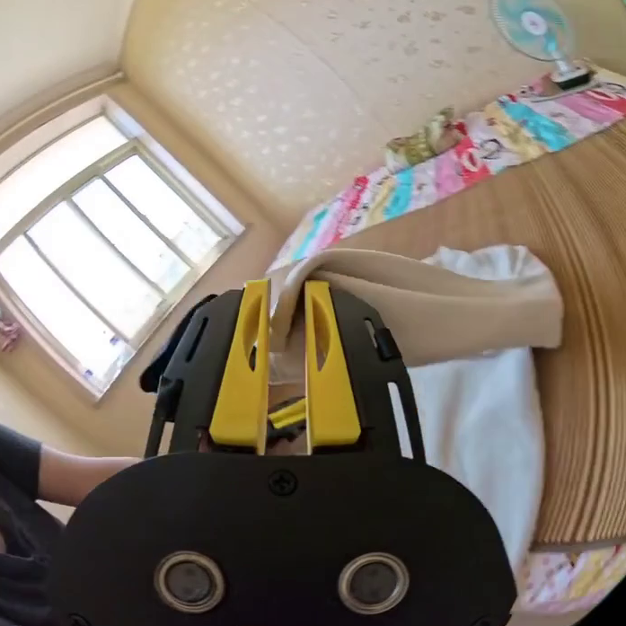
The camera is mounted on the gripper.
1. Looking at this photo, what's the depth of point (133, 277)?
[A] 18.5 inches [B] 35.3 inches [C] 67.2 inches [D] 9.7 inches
C
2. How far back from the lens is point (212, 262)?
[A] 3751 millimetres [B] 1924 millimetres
B
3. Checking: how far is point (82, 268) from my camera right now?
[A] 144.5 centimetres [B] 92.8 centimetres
A
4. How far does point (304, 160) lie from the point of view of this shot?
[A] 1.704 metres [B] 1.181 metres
A
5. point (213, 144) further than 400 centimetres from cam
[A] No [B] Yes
A
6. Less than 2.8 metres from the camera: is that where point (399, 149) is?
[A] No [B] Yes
B
